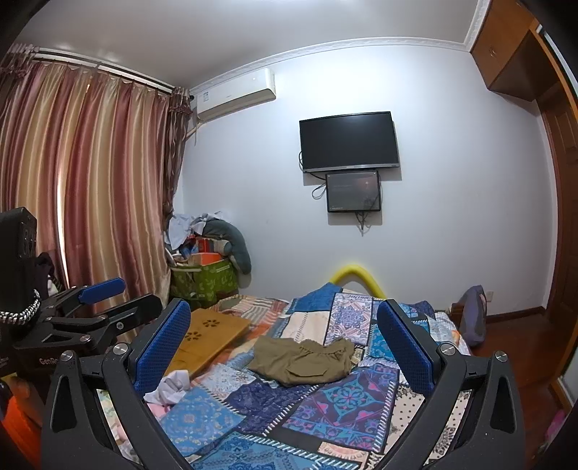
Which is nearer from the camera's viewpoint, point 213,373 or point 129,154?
point 213,373

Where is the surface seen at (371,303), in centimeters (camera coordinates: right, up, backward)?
(38.0, -26.9, -87.1)

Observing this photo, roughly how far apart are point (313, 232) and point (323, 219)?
12.7 cm

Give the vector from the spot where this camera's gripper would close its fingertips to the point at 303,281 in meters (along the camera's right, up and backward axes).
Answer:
(0.168, -0.299, -1.676)

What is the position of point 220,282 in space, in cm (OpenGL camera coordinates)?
(-50.0, -34.2, -175.0)

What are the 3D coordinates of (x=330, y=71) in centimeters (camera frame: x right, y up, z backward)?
(41.2, 144.3, -147.9)

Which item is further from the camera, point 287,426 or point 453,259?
point 453,259

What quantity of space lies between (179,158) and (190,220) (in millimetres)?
690

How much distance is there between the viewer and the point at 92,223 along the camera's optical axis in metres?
1.186

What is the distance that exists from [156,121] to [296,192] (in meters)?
1.612

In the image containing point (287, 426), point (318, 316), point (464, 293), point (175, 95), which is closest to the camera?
point (287, 426)

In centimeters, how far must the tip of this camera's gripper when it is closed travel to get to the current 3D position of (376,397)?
43.8

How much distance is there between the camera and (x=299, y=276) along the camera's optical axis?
1.813 metres

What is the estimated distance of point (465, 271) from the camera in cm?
128.7

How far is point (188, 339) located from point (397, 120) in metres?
1.909

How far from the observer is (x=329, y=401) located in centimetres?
38.1

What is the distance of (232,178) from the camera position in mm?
1961

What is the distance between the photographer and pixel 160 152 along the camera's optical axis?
1.842m

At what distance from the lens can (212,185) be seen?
80.91 inches

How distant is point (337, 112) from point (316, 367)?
1.711 meters

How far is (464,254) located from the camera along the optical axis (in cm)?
127.9

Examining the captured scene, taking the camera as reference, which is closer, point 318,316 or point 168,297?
point 318,316

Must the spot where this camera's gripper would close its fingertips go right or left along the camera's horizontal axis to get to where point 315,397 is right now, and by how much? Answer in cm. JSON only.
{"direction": "right", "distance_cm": 7.3}

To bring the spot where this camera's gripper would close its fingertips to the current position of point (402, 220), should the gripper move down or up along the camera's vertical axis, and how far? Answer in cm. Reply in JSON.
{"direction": "up", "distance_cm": 17.9}

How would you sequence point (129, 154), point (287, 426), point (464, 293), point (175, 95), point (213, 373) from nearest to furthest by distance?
point (287, 426)
point (213, 373)
point (464, 293)
point (129, 154)
point (175, 95)

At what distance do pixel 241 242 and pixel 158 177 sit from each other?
103.2cm

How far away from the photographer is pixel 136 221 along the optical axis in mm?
1545
